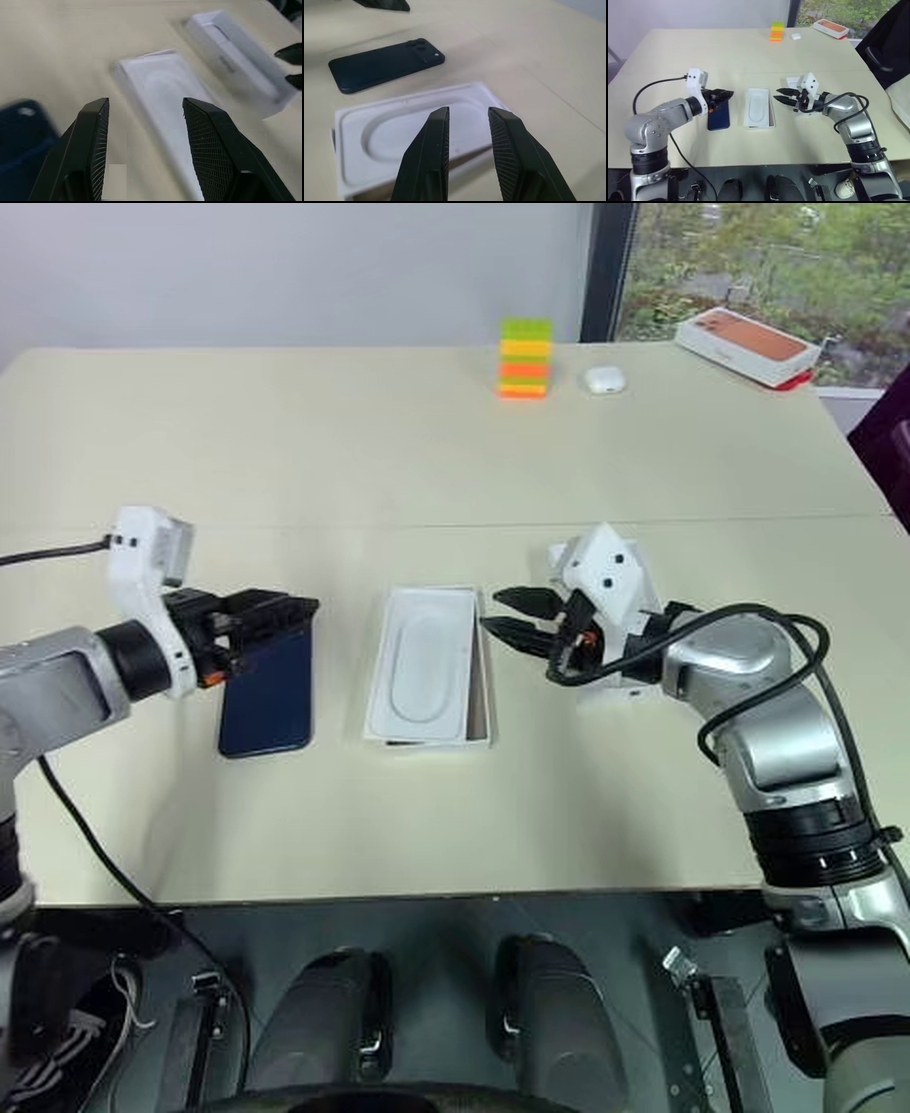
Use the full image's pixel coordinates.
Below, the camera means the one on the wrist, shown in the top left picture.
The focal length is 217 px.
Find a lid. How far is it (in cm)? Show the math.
Position in the image: (231, 58)
Edges: (193, 14), (284, 107)
Span in the image = sqrt((284 - 193)^2 + (107 - 14)^2) = 130 px
Physical span ≈ 18.5 cm
Distance from the camera = focal length * physical span / span in the image = 217 * 18.5 / 130 = 30.9 cm
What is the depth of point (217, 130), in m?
0.070
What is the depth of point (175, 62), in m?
0.275
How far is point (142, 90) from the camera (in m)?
0.225
